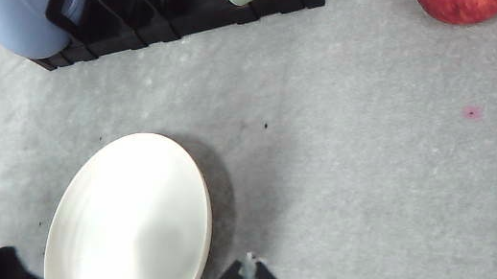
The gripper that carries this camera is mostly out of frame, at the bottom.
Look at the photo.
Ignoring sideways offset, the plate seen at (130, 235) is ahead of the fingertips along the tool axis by 26.2 centimetres.
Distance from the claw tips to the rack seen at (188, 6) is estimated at 40.2 centimetres.
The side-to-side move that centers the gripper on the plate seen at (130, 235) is 11.8 centimetres left.
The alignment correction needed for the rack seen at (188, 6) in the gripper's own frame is 6.7 centimetres left and 8.4 centimetres up.
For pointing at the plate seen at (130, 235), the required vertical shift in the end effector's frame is down.
